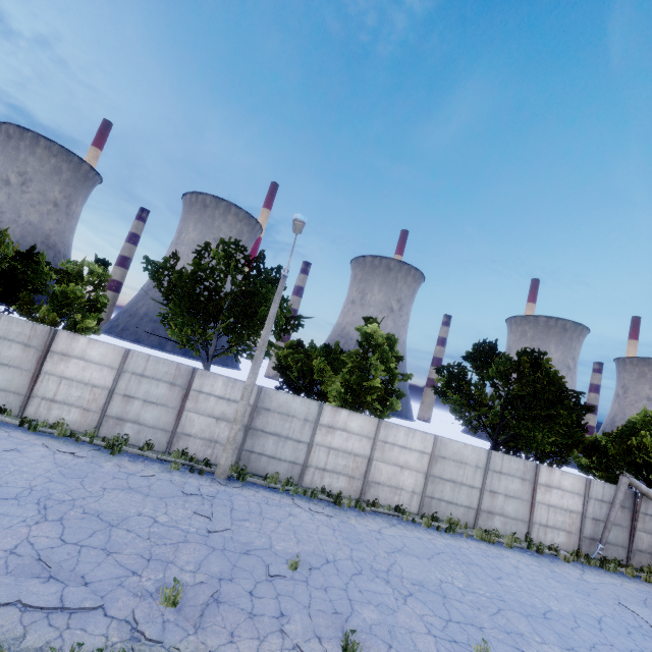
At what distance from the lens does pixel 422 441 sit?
15.5 m

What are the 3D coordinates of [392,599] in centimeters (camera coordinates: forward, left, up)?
(830, -170, -697)

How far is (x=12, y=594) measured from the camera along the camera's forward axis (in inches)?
213

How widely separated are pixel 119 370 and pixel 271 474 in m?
7.70

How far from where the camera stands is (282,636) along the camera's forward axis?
6.20m

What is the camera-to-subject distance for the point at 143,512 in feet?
29.2

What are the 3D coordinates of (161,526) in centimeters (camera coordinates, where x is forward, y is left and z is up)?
(855, 432, -525)

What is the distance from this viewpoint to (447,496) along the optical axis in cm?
1545

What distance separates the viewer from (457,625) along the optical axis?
26.4ft

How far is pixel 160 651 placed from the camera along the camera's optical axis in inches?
205

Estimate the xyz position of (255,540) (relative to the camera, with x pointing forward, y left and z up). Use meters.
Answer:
(9.16, 1.99, -6.03)

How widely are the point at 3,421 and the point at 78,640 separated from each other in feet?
36.0

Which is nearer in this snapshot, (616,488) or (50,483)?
(50,483)

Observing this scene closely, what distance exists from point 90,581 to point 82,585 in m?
0.16

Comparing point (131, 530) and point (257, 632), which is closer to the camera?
point (257, 632)

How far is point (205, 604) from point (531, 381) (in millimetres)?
17759

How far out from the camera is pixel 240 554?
27.3 feet

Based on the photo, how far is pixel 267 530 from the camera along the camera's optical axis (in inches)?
390

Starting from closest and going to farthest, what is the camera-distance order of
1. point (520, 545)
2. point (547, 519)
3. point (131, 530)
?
1. point (131, 530)
2. point (520, 545)
3. point (547, 519)

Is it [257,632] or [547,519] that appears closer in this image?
[257,632]

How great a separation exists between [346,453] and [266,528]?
564 centimetres

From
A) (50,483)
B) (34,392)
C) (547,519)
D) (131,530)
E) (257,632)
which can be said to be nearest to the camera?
(257,632)

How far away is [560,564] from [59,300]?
2786 centimetres
